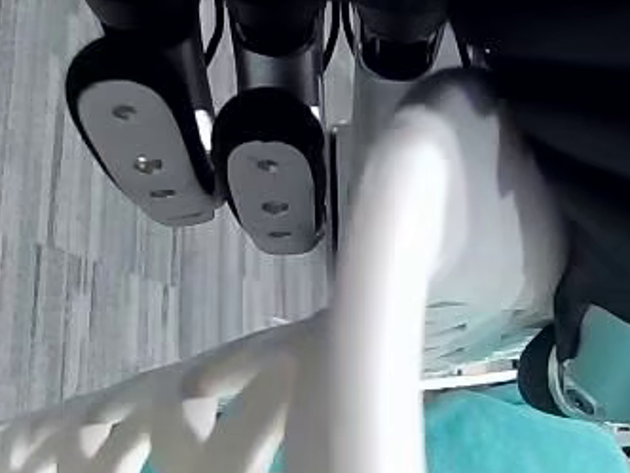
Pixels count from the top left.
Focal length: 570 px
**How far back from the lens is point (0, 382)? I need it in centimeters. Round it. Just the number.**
80

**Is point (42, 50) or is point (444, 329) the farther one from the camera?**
point (42, 50)

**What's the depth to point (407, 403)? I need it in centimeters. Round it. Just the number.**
6

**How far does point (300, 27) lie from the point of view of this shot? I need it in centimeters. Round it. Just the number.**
9

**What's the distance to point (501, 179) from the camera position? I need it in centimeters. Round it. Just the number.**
6

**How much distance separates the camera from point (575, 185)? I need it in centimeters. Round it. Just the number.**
6

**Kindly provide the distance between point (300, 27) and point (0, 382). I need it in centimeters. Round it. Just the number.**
84

